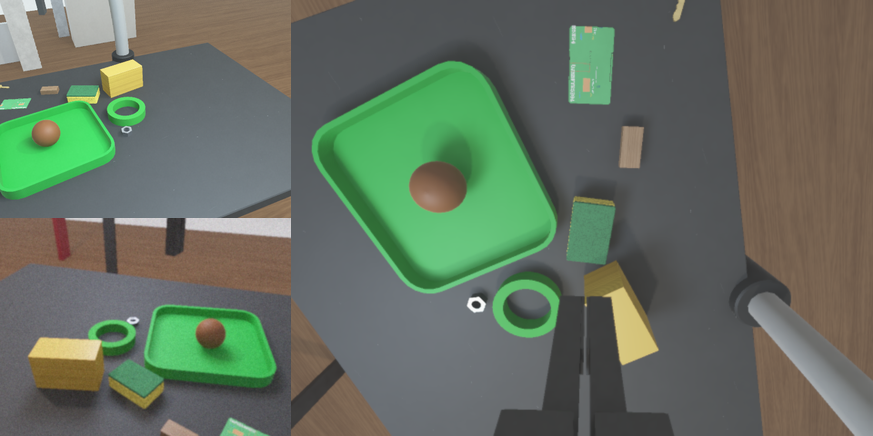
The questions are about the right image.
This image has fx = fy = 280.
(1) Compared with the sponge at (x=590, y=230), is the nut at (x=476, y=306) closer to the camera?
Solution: No
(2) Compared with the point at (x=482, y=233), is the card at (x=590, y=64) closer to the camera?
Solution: Yes
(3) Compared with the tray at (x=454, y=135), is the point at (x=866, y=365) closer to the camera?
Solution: No
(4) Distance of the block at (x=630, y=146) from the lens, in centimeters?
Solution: The camera sees the block at (x=630, y=146) at a depth of 36.4 cm.
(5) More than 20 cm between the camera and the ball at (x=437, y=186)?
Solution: Yes
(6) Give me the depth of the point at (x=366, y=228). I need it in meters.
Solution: Measured from the camera, the point at (x=366, y=228) is 0.385 m away.
